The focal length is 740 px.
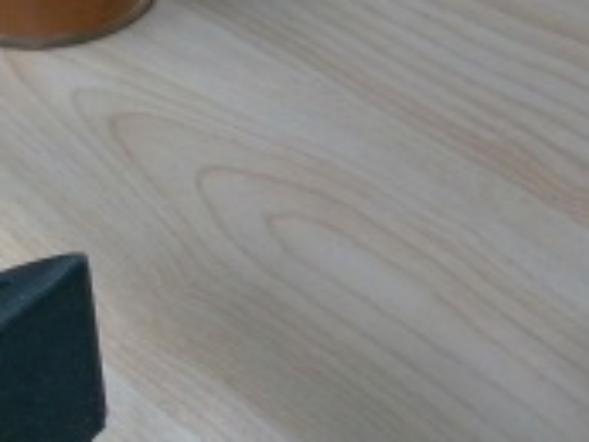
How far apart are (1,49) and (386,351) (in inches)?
7.58

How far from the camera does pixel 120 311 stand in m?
0.205

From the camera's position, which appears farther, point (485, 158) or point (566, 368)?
point (485, 158)

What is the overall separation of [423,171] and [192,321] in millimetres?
91

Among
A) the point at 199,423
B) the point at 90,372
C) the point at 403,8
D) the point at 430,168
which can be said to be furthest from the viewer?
the point at 403,8

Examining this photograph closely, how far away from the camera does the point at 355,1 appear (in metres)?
0.318

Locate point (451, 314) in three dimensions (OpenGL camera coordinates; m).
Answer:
(0.044, -0.026, -0.202)

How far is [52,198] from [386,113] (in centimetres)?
11.4

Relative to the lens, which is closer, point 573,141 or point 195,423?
point 195,423

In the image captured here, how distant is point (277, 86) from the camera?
276 millimetres

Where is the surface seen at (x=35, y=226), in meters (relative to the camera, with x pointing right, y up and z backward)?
(-0.075, -0.002, -0.228)

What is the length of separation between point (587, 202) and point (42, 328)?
7.61 inches

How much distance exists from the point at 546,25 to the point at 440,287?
0.156m

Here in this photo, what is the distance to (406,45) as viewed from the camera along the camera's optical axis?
0.295 meters

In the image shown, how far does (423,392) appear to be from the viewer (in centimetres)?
18.5

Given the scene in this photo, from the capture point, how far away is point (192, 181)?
0.240m

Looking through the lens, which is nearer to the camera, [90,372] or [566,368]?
[90,372]

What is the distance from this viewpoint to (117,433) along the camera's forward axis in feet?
0.591

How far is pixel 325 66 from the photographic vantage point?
0.285 m

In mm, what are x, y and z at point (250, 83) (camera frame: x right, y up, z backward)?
(-15, 51, -277)

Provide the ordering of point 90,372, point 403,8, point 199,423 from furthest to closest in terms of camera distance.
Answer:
point 403,8 > point 199,423 > point 90,372

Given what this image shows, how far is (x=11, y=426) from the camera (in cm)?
7.7

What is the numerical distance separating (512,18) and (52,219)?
0.662ft
